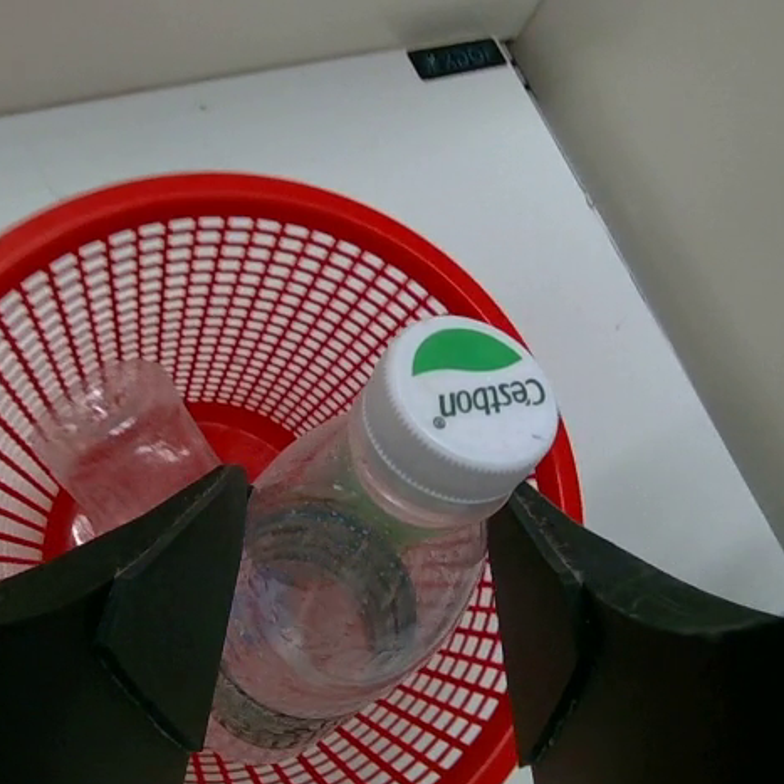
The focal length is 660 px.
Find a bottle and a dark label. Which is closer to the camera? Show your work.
Bottle: at (365, 541), depth: about 13.0 cm
Dark label: at (437, 62), depth: about 60.1 cm
Compare the depths: 13.0 < 60.1
Closer: bottle
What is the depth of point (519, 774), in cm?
46.3
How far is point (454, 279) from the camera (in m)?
0.30
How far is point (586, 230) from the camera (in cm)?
62.3
